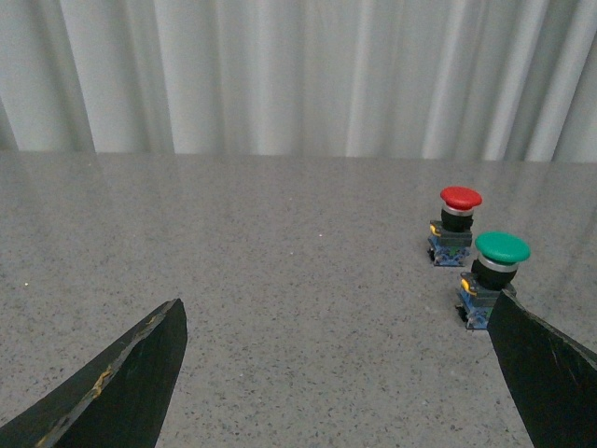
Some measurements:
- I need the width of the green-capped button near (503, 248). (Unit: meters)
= 0.037
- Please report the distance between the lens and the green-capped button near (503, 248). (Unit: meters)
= 0.275
